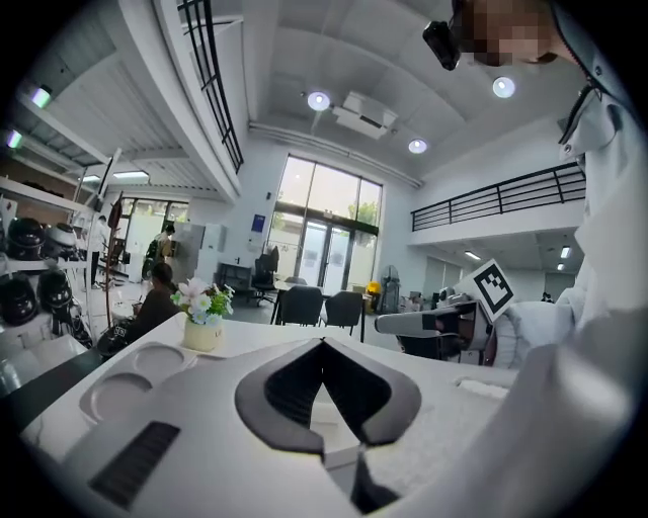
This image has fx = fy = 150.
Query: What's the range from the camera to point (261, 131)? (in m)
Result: 3.52
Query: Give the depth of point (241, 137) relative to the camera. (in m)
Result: 3.24
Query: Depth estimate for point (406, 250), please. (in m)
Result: 5.16
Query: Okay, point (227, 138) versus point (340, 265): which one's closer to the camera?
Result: point (227, 138)
